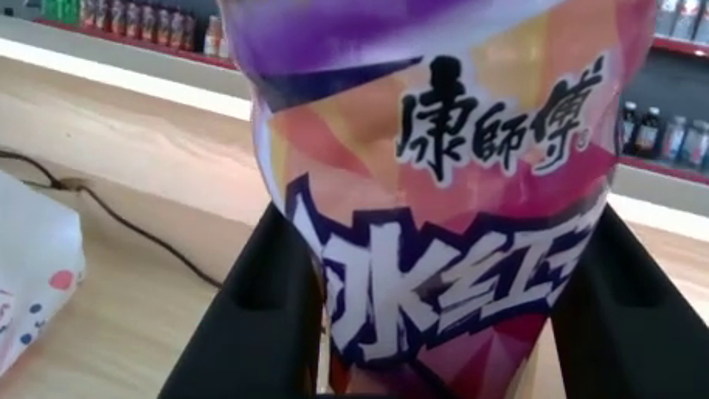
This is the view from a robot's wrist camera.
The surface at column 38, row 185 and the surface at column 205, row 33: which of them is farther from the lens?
the surface at column 205, row 33

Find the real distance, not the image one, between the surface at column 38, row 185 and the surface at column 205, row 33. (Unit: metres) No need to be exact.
1.8 metres

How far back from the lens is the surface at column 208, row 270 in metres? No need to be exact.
0.5 metres

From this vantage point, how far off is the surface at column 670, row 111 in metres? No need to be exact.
1.8 metres

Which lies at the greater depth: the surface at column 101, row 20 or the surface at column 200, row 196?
the surface at column 101, row 20

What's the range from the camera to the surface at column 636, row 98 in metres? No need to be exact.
1.8 metres

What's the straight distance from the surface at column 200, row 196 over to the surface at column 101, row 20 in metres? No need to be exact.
2.0 metres

